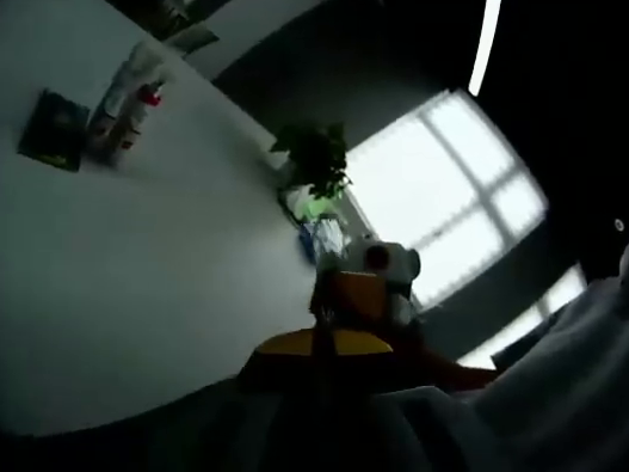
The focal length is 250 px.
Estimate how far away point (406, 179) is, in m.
2.45
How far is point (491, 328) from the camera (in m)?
1.93
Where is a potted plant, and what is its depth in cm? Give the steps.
Position in the image: (315, 169)
Endpoints: (286, 173), (345, 163)
Span in the image = √((345 − 286)² + (173 − 163)²) = 60 px
Actual span ≈ 26.9 cm
Depth = focal length × actual span / span in the image = 250 × 26.9 / 60 = 112.1 cm
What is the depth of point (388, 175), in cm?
251.1
